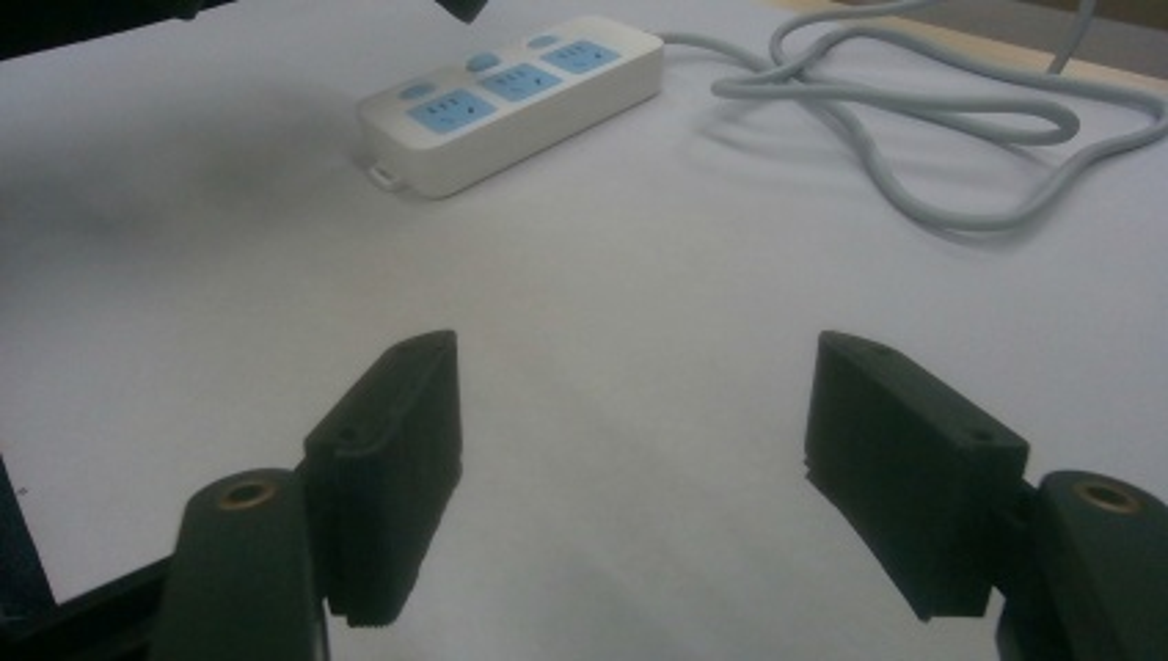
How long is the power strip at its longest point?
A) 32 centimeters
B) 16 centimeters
B) 16 centimeters
